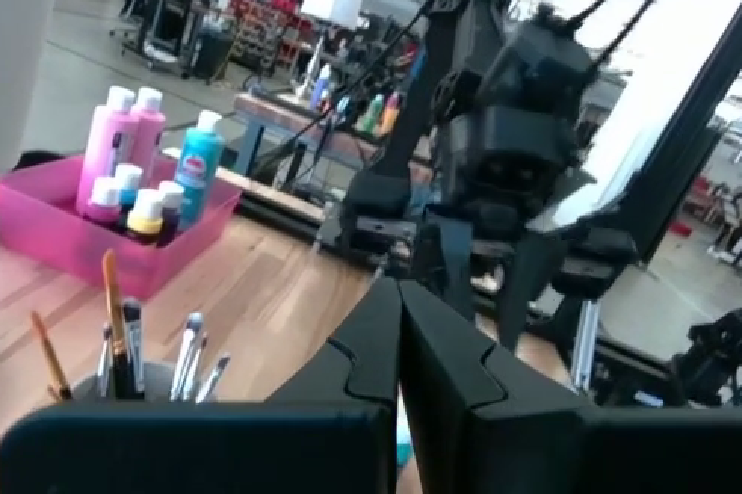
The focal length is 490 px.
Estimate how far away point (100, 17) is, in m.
5.222
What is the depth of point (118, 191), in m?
0.502
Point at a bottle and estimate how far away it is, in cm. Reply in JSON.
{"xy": [112, 123], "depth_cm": 56.9}
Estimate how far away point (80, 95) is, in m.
3.781
